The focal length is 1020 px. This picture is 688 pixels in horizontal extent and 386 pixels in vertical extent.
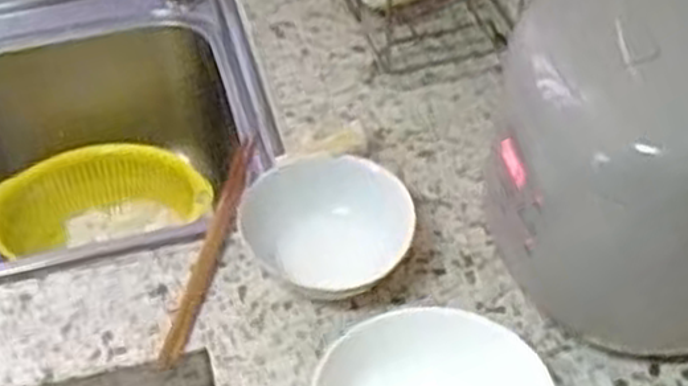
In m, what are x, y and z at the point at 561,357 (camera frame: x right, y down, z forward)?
(0.158, 0.121, 0.752)

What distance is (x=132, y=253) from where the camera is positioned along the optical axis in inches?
32.42

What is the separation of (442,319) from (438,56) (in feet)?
1.228

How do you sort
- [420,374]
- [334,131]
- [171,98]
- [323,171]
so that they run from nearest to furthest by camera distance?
[420,374], [323,171], [334,131], [171,98]

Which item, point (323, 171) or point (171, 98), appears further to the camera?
point (171, 98)

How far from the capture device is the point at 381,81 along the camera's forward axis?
3.178 ft

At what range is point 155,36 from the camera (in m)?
1.076

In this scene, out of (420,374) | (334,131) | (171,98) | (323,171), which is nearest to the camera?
(420,374)

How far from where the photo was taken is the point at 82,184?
3.613 feet

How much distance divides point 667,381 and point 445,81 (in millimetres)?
364

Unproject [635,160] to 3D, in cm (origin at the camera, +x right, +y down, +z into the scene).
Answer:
(18.2, -1.9, 66.1)

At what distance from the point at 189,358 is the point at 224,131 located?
41.7 cm

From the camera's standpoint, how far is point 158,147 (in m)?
1.114

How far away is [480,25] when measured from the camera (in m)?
0.983

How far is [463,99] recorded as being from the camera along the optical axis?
0.953 meters

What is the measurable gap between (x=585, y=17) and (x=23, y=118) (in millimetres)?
599

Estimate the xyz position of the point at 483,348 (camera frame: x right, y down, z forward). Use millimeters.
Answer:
(92, 103, 678)

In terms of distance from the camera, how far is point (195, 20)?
1077mm

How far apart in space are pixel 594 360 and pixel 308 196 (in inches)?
9.70

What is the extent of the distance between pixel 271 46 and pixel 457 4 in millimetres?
184

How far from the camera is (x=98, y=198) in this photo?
110.6cm

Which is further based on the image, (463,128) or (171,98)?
(171,98)
